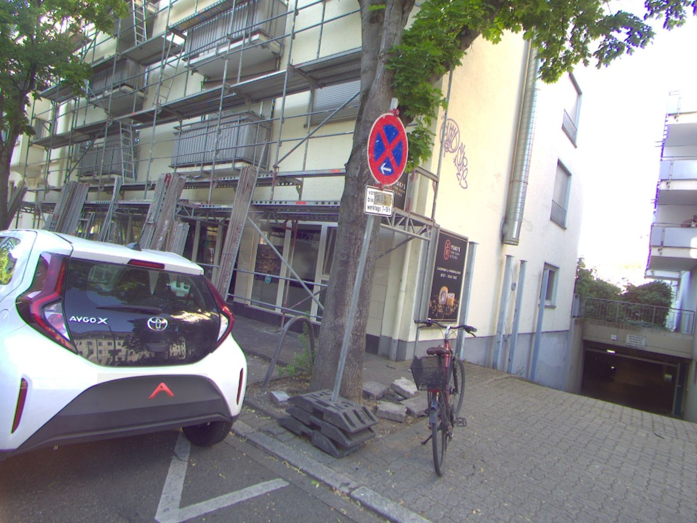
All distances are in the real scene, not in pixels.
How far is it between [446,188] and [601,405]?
58.3ft

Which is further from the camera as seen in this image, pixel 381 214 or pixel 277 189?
pixel 277 189

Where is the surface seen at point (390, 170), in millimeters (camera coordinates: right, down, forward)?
(376, -786, 3872)

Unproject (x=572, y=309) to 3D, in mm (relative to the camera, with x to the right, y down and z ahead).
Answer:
(8644, 1787, 16606)

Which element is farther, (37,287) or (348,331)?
(348,331)

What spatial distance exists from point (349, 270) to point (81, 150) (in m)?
15.0

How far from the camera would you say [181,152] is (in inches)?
444

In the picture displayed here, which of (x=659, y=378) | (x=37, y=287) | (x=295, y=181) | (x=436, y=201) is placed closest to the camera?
(x=37, y=287)

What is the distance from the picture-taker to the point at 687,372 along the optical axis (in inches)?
766

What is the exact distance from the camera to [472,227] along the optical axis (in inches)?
352

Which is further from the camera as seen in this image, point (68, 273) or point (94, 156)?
point (94, 156)

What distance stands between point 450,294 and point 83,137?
606 inches

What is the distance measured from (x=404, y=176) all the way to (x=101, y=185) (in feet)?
41.2

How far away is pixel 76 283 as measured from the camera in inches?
101

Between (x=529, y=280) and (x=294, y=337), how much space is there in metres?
7.25

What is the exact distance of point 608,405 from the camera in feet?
67.1

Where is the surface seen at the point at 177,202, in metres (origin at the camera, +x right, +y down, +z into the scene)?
(-3.54, -1.17, 8.95)

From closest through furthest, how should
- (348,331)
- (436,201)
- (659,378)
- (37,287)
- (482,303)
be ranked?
1. (37,287)
2. (348,331)
3. (436,201)
4. (482,303)
5. (659,378)

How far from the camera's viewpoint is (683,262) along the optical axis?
18.8 meters

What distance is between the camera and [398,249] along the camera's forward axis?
7391 millimetres

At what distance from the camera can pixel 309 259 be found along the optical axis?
1212cm

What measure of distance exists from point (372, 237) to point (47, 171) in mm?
21680

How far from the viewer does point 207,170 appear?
10.4 m
